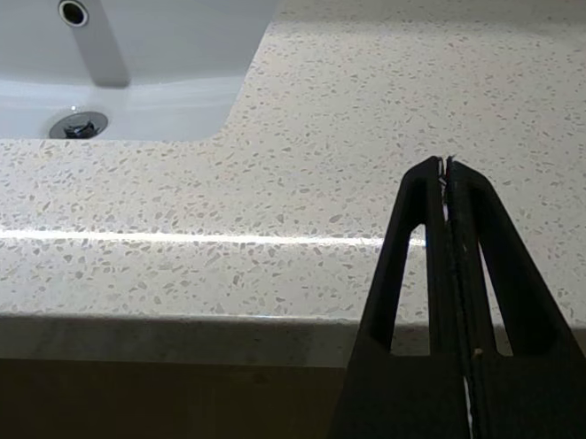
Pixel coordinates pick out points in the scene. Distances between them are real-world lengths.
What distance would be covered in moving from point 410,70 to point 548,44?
0.101 m

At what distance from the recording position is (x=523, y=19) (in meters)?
0.387

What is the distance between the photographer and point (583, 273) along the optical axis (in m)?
0.227

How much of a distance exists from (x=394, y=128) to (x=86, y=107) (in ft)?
1.286

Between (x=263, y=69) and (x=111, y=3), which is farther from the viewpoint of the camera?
(x=111, y=3)

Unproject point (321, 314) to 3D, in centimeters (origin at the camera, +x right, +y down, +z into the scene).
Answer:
(1.2, 3.8, 23.3)

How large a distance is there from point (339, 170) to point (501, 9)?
214 millimetres

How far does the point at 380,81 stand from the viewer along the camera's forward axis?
0.351 m

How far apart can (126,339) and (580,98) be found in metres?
0.274

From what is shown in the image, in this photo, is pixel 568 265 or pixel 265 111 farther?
pixel 265 111

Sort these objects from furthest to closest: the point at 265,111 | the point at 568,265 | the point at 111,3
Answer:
the point at 111,3
the point at 265,111
the point at 568,265

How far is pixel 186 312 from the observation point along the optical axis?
0.246 metres

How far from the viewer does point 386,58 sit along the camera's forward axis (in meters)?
0.370

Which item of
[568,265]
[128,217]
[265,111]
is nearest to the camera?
[568,265]

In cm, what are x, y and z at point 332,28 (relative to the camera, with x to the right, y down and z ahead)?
(2.9, -13.7, 40.6)

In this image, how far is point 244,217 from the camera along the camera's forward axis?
28.1cm

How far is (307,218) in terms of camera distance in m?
0.273

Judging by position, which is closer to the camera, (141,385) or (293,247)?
(293,247)

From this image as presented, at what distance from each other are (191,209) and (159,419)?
126 mm

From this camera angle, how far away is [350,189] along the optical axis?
283 mm

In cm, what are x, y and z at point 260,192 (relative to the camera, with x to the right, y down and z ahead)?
(-1.5, -1.4, 29.2)

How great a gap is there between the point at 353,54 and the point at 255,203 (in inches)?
5.87

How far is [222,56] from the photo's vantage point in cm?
58.0
